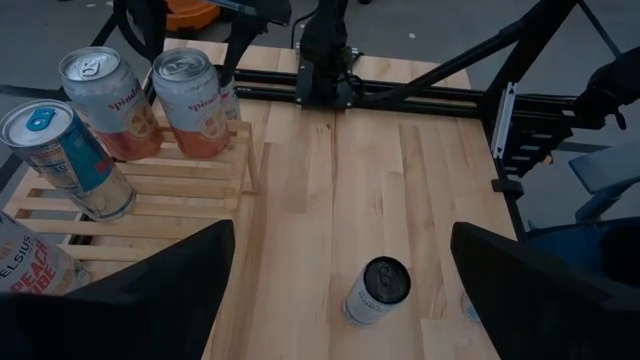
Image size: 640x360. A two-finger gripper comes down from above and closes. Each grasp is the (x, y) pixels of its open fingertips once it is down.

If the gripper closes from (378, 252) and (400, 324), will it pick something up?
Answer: Yes

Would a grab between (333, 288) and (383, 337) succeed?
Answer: No

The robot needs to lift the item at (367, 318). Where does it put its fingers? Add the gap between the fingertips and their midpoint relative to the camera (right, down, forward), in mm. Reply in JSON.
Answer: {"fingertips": [[357, 264], [405, 311]], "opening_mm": 76, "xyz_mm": [70, 124, 384]}

